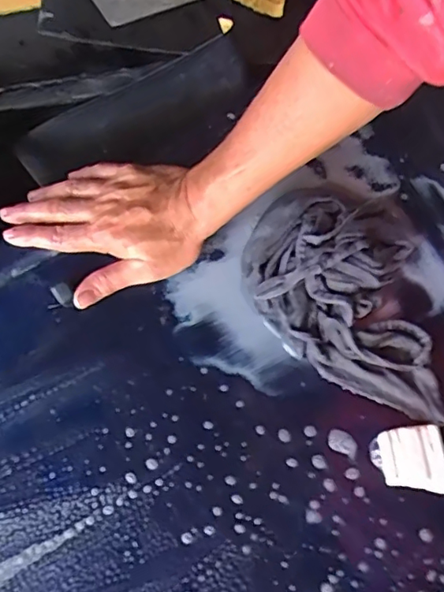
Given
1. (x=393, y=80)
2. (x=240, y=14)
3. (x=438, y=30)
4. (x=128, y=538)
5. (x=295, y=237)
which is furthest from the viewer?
(x=240, y=14)

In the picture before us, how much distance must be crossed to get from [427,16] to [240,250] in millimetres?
247

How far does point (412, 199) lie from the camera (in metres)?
0.542

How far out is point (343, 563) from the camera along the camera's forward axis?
0.431 meters

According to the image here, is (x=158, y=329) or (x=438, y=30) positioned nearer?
(x=438, y=30)

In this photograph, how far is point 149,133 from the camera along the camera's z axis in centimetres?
58.3

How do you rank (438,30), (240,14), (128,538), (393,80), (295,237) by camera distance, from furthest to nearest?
(240,14)
(295,237)
(128,538)
(393,80)
(438,30)

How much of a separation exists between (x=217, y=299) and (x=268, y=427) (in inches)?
4.68

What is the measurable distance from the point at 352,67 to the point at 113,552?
1.270ft

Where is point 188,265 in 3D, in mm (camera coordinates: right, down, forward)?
(-29, -27, 492)

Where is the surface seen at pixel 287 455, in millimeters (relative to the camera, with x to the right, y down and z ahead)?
(54, 129, 454)

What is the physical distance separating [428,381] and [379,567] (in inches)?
6.08

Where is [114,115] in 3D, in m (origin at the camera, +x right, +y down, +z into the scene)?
(-0.106, -0.180, 0.558)

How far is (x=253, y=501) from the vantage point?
0.441 metres

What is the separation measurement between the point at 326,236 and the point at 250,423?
17.0cm

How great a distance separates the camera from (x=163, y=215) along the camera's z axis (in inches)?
18.75

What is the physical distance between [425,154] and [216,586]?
446 millimetres

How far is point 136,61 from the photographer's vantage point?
0.566 metres

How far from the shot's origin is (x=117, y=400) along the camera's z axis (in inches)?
18.30

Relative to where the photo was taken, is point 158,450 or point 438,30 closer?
point 438,30

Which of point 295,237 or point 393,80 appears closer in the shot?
point 393,80

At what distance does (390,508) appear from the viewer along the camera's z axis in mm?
446

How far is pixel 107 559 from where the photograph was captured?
42.8 cm
